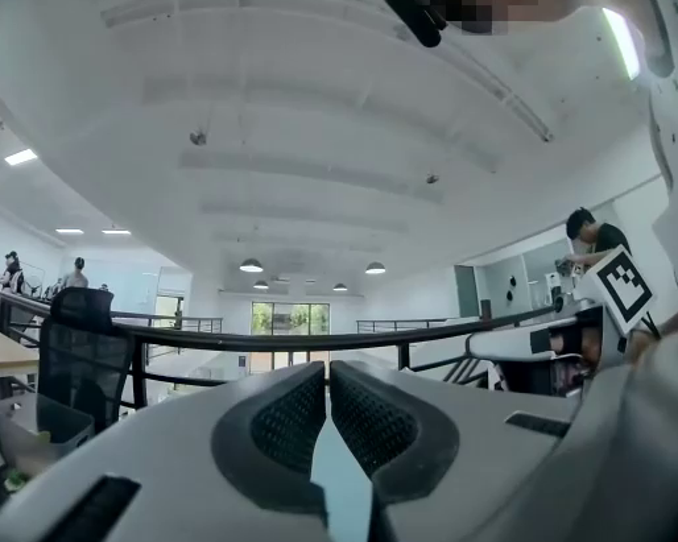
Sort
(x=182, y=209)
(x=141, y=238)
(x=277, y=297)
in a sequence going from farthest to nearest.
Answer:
(x=277, y=297) > (x=182, y=209) > (x=141, y=238)

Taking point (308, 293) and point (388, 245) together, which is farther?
point (308, 293)

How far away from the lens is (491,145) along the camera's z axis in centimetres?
249.0

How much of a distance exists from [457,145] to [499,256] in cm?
322.5

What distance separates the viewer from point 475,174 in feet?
10.77

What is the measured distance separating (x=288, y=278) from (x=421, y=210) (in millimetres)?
4650

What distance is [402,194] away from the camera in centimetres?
395.9

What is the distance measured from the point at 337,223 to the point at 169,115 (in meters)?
3.98

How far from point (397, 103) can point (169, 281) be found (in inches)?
247.00

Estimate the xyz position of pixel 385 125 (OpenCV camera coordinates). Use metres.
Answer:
(0.648, -1.910, 2.253)

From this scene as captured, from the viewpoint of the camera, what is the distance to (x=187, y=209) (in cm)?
336.4

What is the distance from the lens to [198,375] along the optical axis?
5697mm

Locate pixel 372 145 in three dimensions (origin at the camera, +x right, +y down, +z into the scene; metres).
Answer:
(0.552, -1.958, 2.793)

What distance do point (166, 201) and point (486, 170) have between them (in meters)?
5.74

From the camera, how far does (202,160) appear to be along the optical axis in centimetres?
266.5

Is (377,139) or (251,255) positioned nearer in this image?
(377,139)

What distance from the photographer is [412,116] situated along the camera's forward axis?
7.200 ft

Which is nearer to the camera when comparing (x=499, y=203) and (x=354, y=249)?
(x=499, y=203)

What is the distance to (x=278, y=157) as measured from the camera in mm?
2946

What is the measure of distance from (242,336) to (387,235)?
5.26 meters

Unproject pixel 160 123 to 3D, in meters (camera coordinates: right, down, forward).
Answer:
(-2.447, -2.049, 1.723)

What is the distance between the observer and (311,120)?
7.506 feet

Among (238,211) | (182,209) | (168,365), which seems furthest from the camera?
(238,211)
